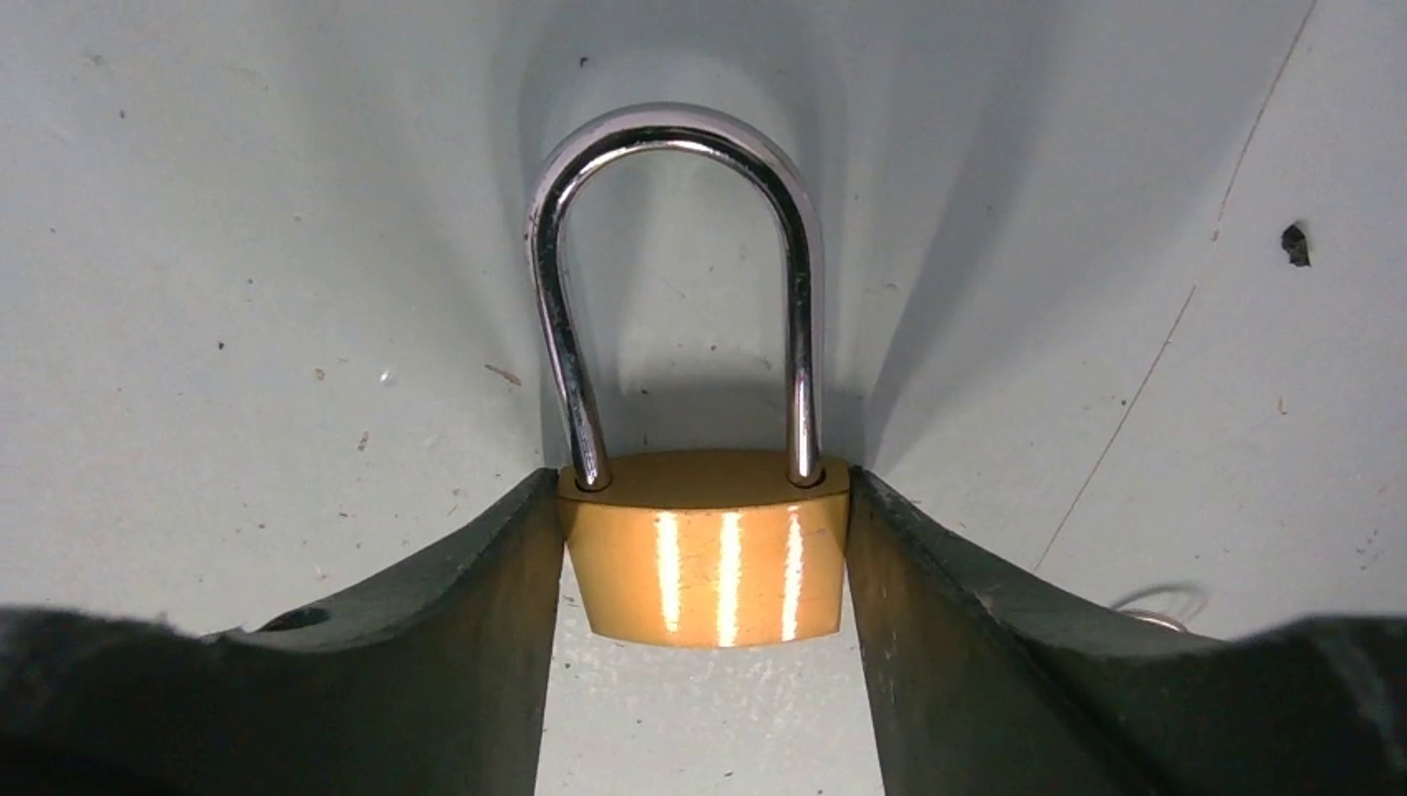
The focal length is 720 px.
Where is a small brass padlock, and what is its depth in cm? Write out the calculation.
Pixel: (705, 529)
Edges: (557, 392), (814, 361)
Apparent size = √((814 - 557)² + (392 - 361)²) = 259 px
Physical size ≈ 4.6 cm
Depth = focal length · physical size / apparent size = 720 · 4.6 / 259 = 12.8 cm
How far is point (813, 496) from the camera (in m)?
0.131
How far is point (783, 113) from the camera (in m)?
0.104
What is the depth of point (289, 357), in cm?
13.4
